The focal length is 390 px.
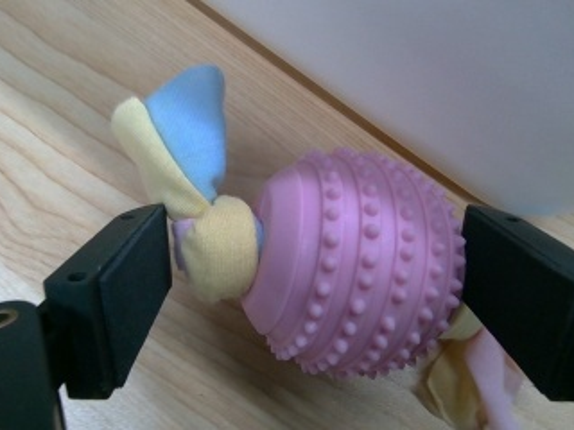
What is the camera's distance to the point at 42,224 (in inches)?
4.80

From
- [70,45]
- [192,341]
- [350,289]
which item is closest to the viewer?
[350,289]

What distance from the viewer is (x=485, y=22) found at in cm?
8.7

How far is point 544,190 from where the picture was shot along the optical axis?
4.66 inches

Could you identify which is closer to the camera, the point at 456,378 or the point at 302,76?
the point at 456,378

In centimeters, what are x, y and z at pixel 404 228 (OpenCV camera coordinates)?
(2.4, 0.3, 7.9)

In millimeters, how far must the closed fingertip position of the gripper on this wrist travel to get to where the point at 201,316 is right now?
43

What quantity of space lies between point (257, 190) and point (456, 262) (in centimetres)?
7.3

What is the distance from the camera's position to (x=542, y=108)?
0.095 meters

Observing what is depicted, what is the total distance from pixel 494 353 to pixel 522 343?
3.1cm

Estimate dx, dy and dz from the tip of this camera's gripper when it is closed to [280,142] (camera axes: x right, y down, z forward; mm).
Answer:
(-9, -33, 31)

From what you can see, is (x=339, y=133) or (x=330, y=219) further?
(x=339, y=133)

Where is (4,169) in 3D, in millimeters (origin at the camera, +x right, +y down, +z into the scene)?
(-93, -15, 126)

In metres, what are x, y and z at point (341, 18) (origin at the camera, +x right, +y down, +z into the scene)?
(0.016, -0.057, 0.112)

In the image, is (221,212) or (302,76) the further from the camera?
(302,76)

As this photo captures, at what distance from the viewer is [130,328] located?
71 millimetres

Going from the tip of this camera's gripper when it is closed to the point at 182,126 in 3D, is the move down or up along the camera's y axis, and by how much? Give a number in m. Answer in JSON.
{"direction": "up", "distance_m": 0.026}

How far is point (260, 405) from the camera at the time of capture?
0.378ft

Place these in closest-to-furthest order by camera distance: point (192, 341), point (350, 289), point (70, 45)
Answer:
point (350, 289) < point (192, 341) < point (70, 45)

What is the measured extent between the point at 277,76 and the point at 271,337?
107 millimetres

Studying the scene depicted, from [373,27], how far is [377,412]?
0.371 ft

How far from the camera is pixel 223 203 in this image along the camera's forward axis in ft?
0.287

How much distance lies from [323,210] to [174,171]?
34mm

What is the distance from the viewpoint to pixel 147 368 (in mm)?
114

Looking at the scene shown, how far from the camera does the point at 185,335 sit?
11.8 centimetres

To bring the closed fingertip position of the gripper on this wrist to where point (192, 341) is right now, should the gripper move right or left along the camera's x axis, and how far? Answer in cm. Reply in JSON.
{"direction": "left", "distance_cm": 3.6}
